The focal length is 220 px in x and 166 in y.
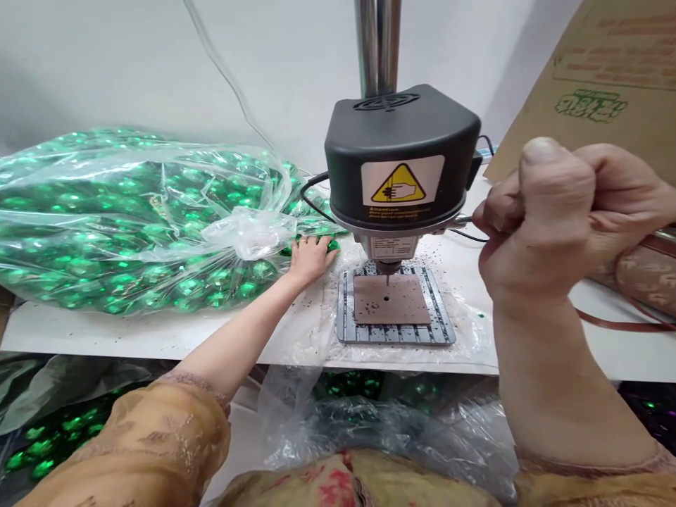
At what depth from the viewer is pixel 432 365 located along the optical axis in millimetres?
322

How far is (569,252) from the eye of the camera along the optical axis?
108mm

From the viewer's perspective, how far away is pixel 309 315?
0.404 metres

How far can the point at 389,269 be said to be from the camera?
26.2 centimetres

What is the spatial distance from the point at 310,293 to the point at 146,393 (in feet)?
0.929

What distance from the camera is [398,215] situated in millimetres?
132

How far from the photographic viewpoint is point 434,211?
13.4cm

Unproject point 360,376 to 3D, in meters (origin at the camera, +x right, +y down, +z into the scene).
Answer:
(0.061, 0.457, 0.623)

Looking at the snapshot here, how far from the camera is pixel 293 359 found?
344mm

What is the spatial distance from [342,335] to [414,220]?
0.290 metres

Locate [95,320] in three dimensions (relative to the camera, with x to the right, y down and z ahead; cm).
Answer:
(-56.3, 20.6, 47.1)

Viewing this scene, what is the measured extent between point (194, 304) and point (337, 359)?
0.297m

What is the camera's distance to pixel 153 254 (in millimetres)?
353

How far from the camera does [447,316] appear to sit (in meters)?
0.351

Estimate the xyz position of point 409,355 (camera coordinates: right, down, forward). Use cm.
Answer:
(10.5, 19.8, 33.2)

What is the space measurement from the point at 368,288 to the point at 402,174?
0.313 metres

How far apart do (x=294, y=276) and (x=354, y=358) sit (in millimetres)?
193
